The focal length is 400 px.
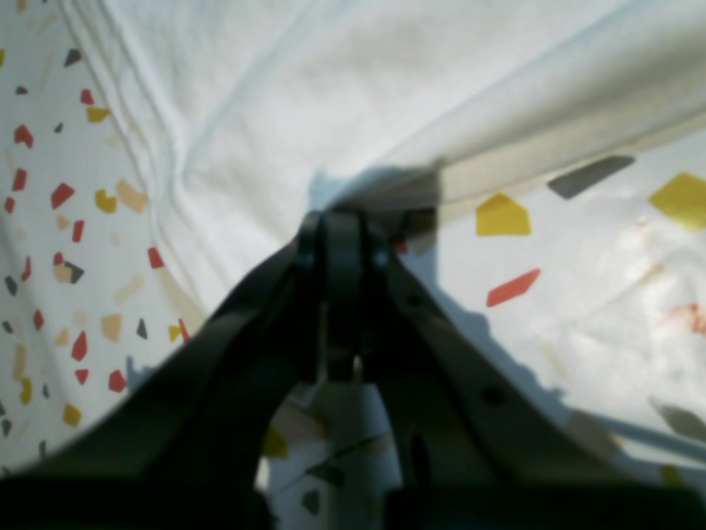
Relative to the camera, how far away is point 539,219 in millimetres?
107

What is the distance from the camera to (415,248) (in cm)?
11.8

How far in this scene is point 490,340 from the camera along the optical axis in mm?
110

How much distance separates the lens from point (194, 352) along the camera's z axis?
68 millimetres

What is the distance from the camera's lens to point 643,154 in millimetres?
98

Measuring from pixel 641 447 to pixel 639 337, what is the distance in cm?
2.6

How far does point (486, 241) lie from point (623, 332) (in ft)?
0.126

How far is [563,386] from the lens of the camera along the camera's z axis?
0.101 m

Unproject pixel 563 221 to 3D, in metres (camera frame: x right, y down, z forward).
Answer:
(0.054, -0.011, 0.105)

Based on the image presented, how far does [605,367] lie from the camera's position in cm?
9.7

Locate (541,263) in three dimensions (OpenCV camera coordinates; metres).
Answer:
(0.049, 0.000, 0.106)

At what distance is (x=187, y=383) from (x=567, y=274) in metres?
0.092

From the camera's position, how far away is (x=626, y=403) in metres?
0.095

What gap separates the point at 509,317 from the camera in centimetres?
10.8

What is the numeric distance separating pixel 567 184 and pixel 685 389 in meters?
0.054

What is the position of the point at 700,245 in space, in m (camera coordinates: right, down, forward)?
(0.077, -0.004, 0.091)
